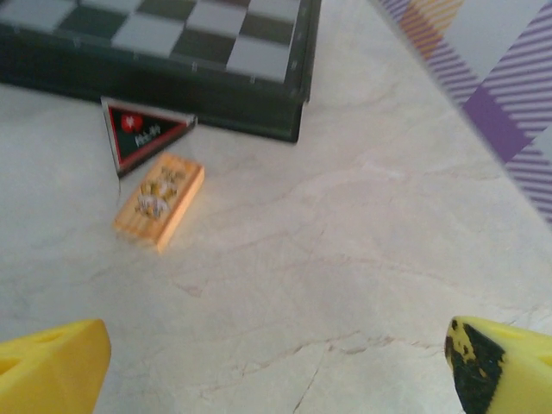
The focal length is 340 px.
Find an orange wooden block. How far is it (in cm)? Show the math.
Location: (159, 200)
Endpoints: (138, 185), (184, 212)
Apparent size = √((184 - 138)² + (212 - 185)²) = 53 px
Real size ≈ 3.1 cm
Depth = focal length · real size / apparent size = 340 · 3.1 / 53 = 19.9 cm
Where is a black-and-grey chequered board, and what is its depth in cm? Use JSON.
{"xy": [172, 34], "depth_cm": 24.2}
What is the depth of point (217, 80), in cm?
22.3
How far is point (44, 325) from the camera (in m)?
0.17
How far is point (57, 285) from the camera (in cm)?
17.6
